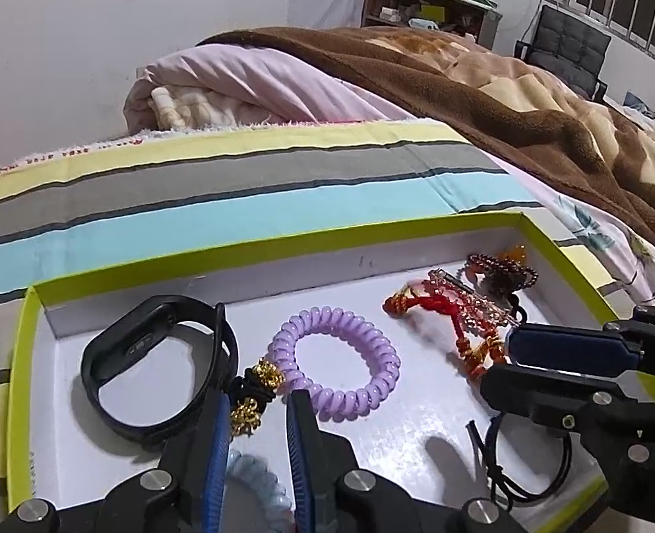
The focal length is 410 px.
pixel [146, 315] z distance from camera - 149mm
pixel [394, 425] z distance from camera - 154mm
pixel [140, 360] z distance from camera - 152mm
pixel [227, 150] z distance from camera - 296mm
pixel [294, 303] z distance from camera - 191mm
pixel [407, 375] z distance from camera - 173mm
